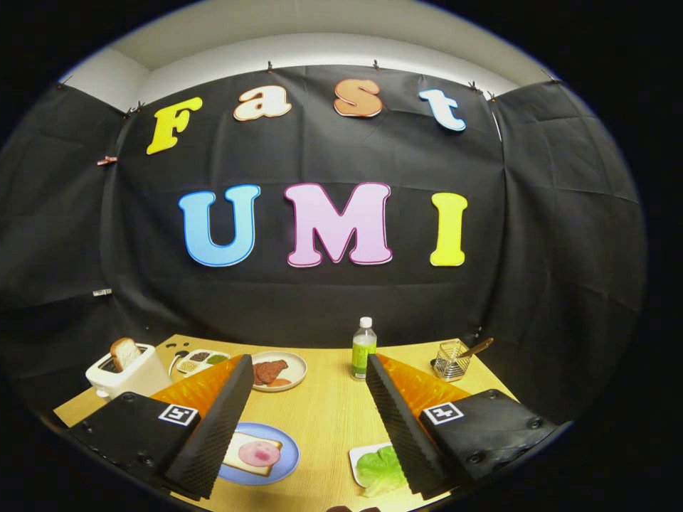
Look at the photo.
* **the table @ (329, 412) distance from lens:** 0.402 m
* **camera depth of pixel (389, 336):** 0.805 m
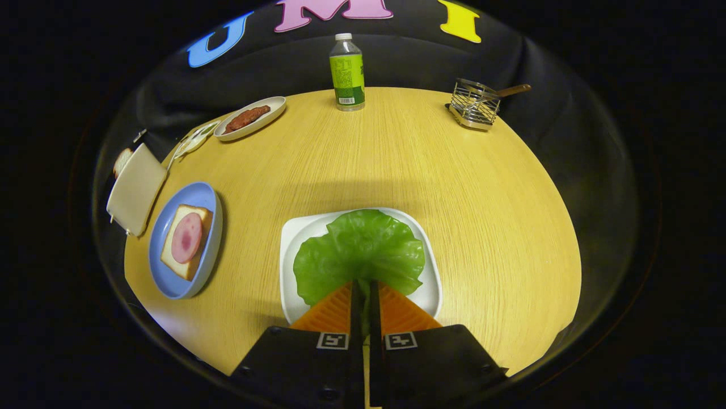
* **the white tray @ (292, 238) distance from lens:** 0.171 m
* **camera depth of the leafy greens @ (360, 253):** 0.155 m
